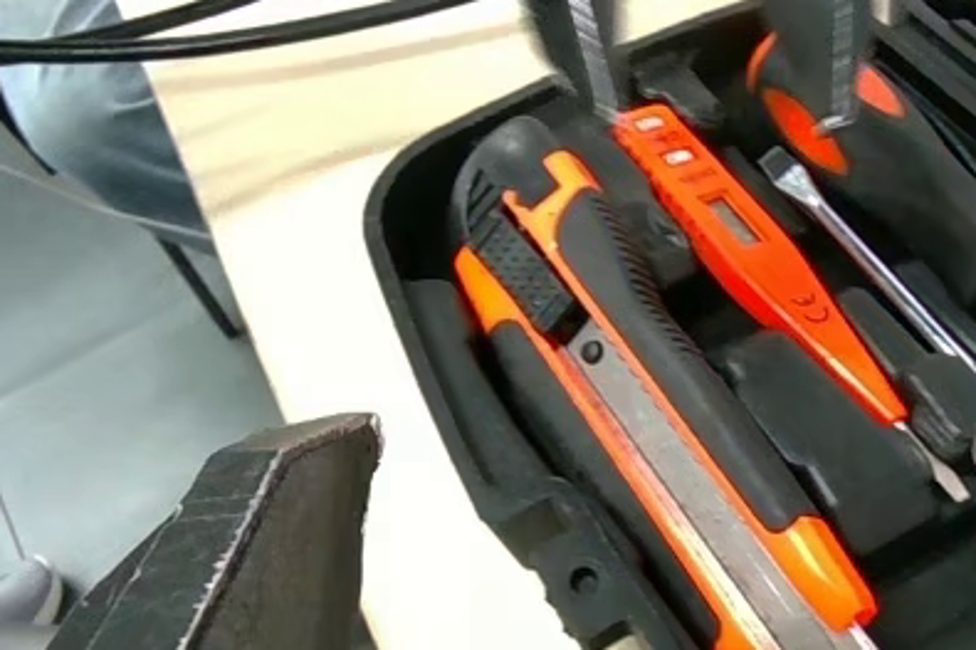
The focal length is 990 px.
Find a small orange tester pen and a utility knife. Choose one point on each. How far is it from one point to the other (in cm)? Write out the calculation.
Small orange tester pen: pixel (742, 263), depth ≈ 21.2 cm
Utility knife: pixel (663, 458), depth ≈ 18.8 cm
Offset in the image plane ≈ 4.5 cm
Depth offset = 21.2 - 18.8 = 2.4 cm
Straight-line distance = sqrt(offset in the image plane^2 + depth offset^2) = sqrt(4.5^2 + 2.4^2) = 5.1 cm
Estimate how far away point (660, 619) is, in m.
0.166
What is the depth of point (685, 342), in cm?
20.1
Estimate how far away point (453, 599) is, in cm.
19.5
